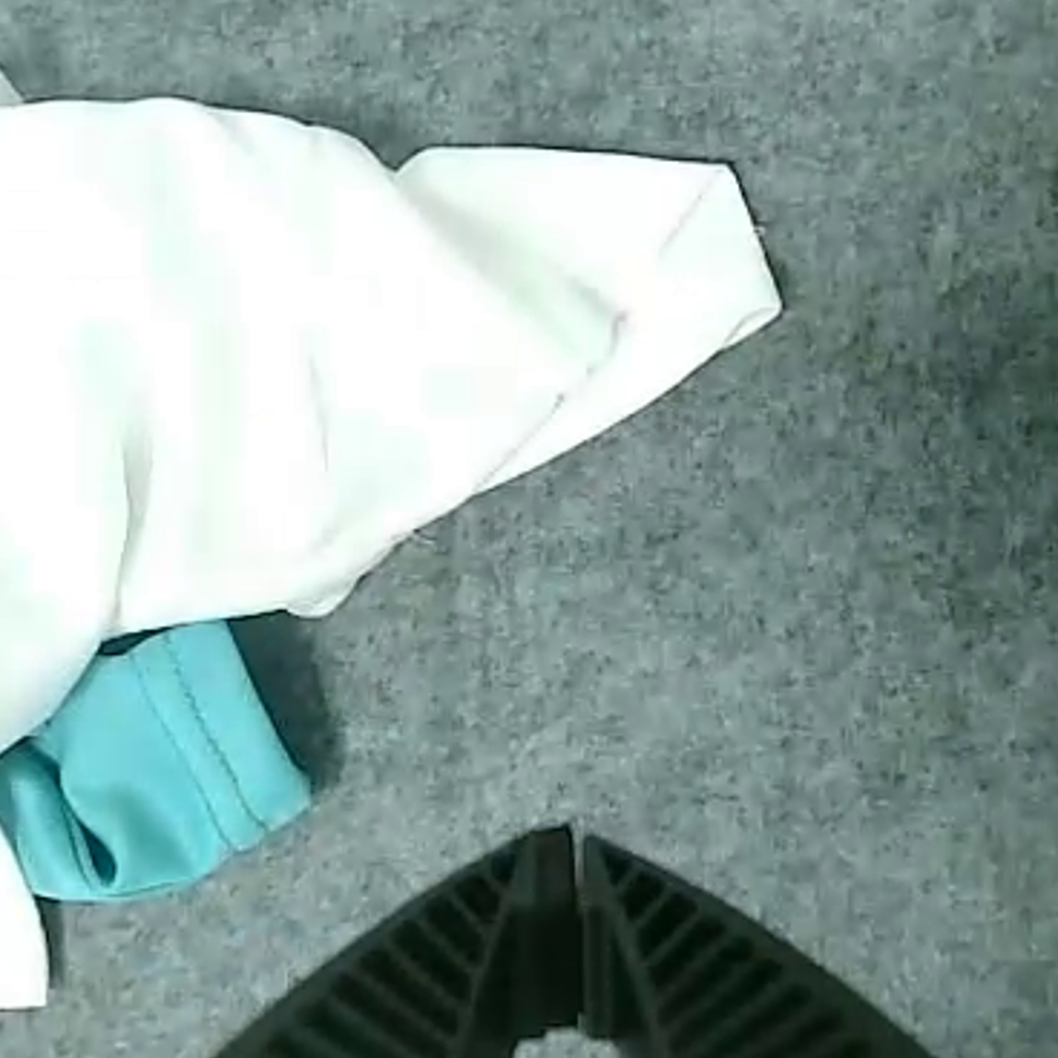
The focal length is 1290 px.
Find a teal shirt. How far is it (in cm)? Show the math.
Location: (159, 771)
Edges: (78, 686), (194, 881)
Apparent span = sqrt((194 - 78)**2 + (881 - 686)**2) = 227 px
Actual span ~ 4.2 cm
Depth = focal length * actual span / apparent span = 1290 * 4.2 / 227 = 23.9 cm
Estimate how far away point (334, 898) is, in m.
0.26
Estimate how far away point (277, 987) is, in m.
0.26
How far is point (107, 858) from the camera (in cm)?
24.8
